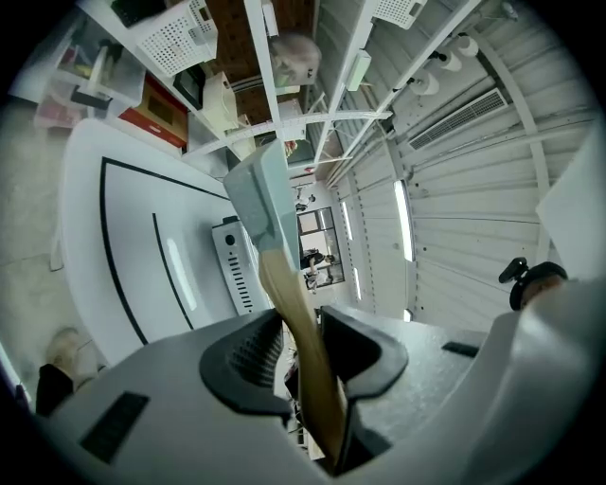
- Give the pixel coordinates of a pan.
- I don't see the pan anywhere in the frame.
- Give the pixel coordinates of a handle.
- (304,350)
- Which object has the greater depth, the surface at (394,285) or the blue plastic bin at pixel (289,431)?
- I don't see any blue plastic bin in this image.
